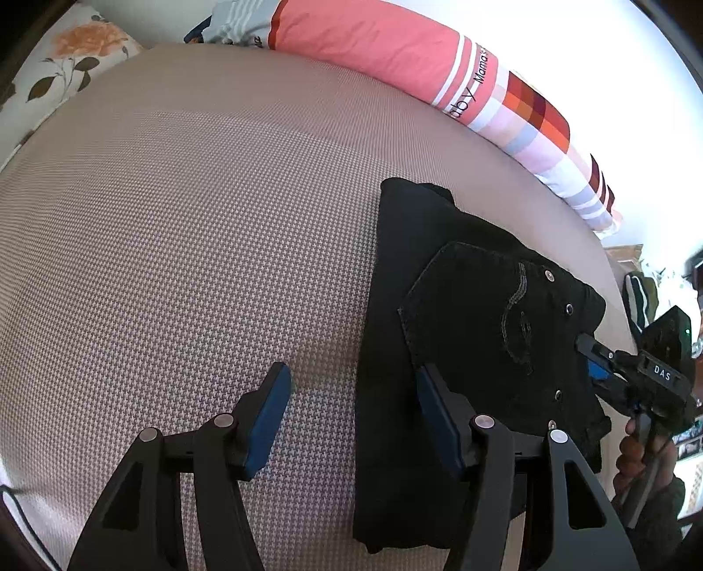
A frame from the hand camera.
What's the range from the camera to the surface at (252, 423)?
Approx. 74 millimetres

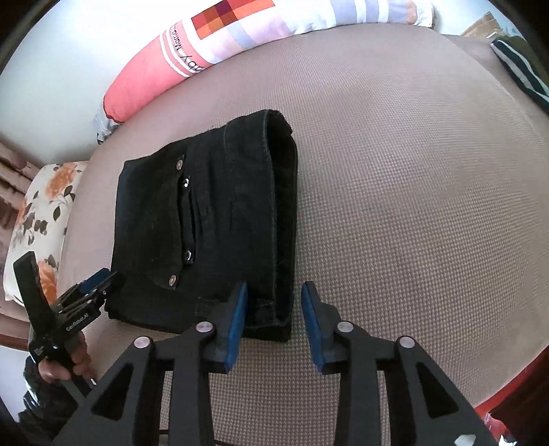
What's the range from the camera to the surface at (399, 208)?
Approx. 146 millimetres

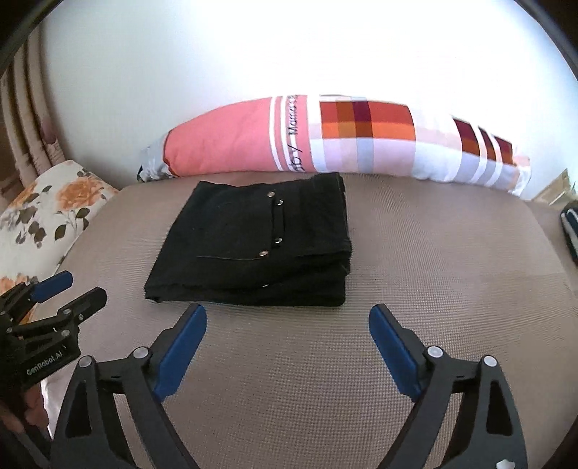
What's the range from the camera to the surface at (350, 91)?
Approx. 358 millimetres

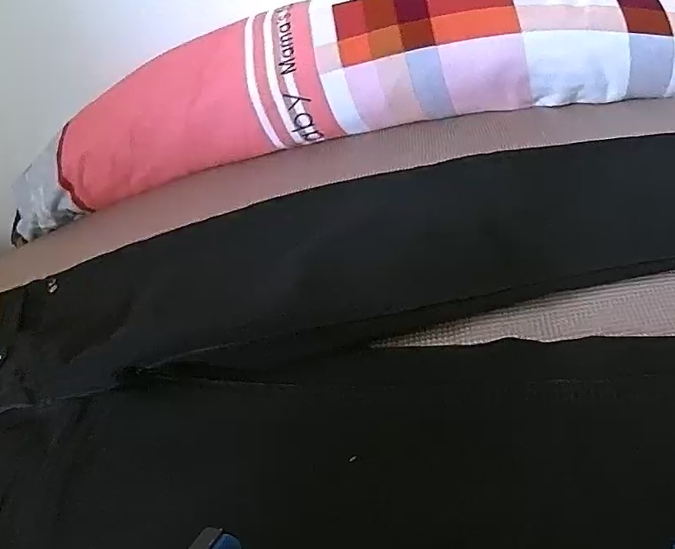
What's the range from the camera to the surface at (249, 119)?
Approx. 521 millimetres

